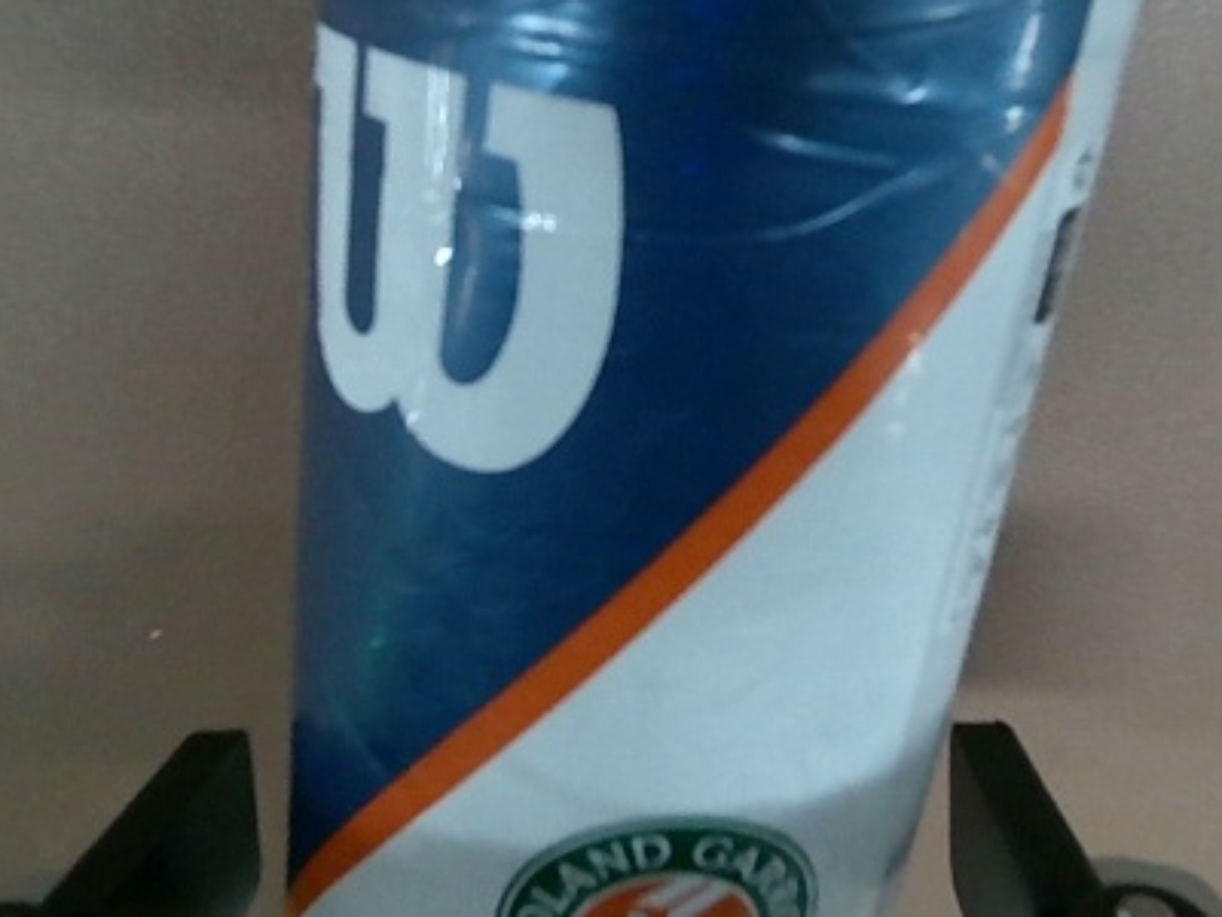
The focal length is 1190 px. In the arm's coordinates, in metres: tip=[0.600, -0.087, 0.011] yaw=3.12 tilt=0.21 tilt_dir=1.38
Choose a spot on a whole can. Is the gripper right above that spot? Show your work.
Whole can: pixel (713, 105)
Where the gripper would land: (614, 667)
Offset right in the image ≈ 0.015 m
Offset up in the image ≈ 0.097 m
Image right, in the arm's axes = (cos(yaw), sin(yaw)) = (cos(3.12), sin(3.12)) = (-1.000, 0.022)
Image up, in the arm's axes = (-sin(yaw), cos(yaw)) = (-0.022, -1.000)
Move = offset right × image right + offset up × image up = 0.015 × (-1.000, 0.022) + 0.097 × (-0.022, -1.000) = (-0.017, -0.097) m
New position = tip + move = (0.600, -0.087) + (-0.017, -0.097) = (0.583, -0.184) m
Length of the move = √((-0.017)² + (-0.097)²) = 0.098 m
Lined up (within 0.02 m)? 0.098 ≥ 0.02, so no
